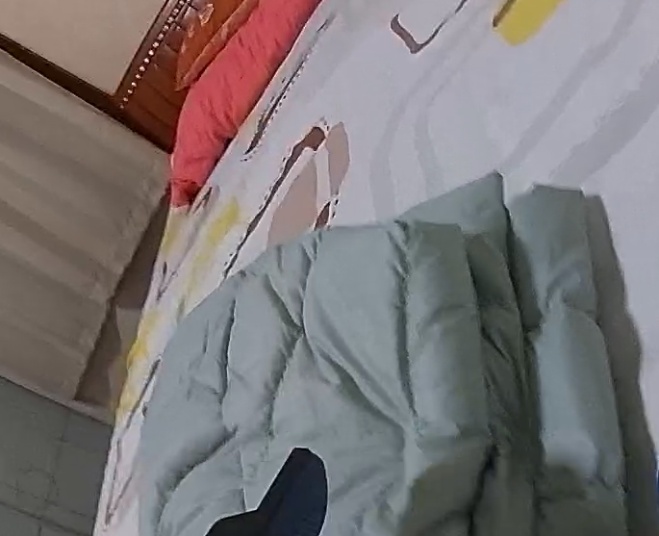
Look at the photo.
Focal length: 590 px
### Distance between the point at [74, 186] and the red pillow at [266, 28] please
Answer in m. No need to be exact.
1.08 metres

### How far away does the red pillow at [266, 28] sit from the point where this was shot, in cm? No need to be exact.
131 centimetres

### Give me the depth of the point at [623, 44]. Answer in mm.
210 millimetres

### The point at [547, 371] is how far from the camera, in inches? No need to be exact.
6 inches

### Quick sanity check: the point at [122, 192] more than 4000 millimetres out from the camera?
no

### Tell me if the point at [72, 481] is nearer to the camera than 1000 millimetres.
no

